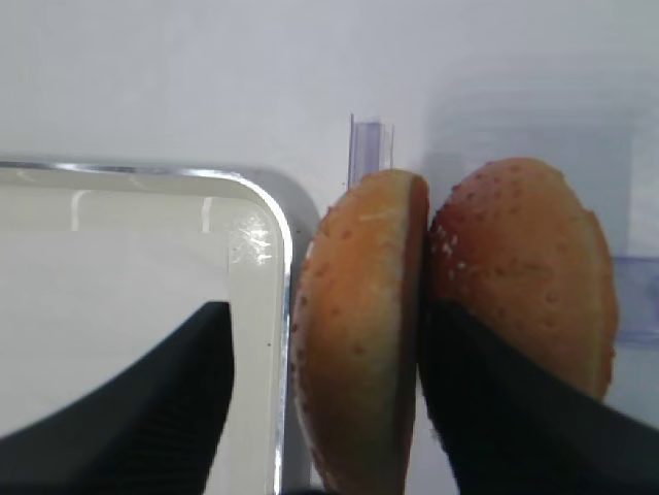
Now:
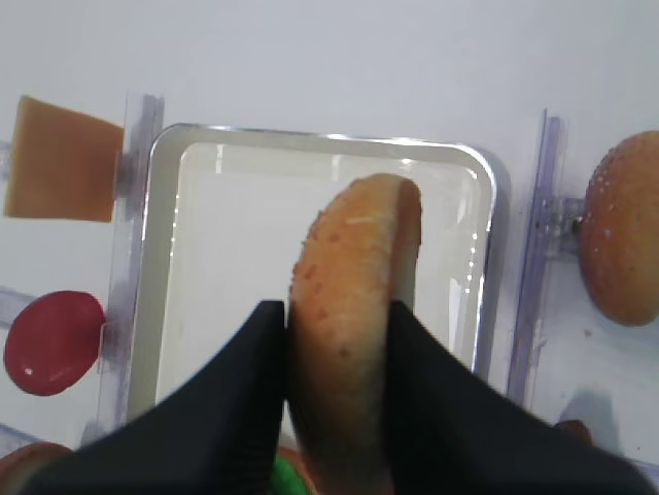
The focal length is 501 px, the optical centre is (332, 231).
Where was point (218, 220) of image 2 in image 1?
out of view
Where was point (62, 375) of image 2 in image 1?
out of view
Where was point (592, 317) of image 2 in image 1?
hidden
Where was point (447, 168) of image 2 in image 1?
[229, 204]
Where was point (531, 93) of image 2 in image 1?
[337, 86]
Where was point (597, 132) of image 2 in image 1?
[430, 143]
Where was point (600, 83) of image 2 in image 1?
[429, 69]
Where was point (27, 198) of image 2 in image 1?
out of view
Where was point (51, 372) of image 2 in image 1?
out of view
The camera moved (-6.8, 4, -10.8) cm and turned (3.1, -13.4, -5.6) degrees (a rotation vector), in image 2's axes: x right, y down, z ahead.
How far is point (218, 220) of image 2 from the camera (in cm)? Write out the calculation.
In image 1: out of view, so can't triangulate
Depth by eye ~ 39.4 cm
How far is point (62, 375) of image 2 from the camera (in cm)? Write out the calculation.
In image 1: out of view, so can't triangulate
Depth by eye ~ 39.0 cm
